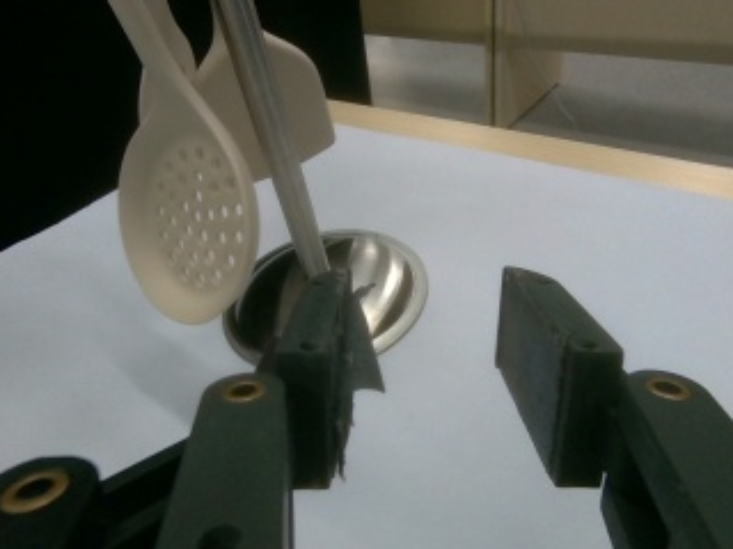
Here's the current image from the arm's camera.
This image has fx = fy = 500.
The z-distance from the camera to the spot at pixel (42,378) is 0.340 m.
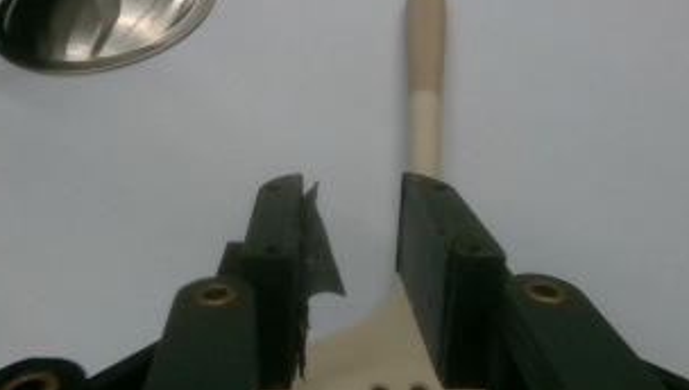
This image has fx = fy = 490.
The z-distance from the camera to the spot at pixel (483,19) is 0.306 m.
